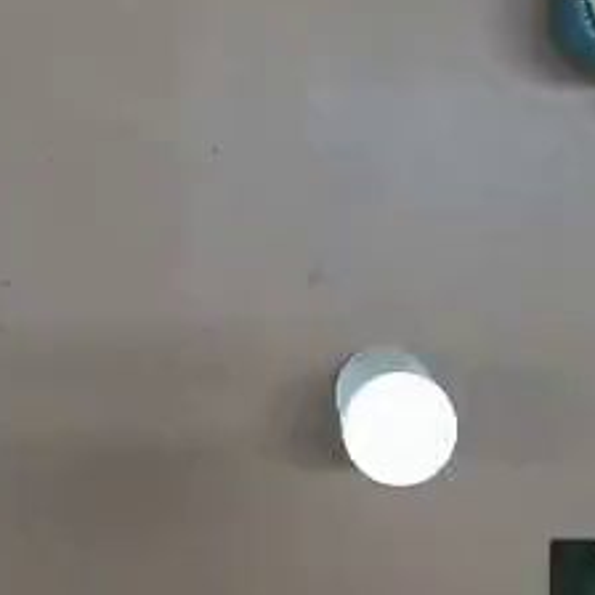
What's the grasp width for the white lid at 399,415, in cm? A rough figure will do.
About 6 cm.

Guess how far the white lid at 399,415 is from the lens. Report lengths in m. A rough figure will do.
Somewhere near 0.53 m.

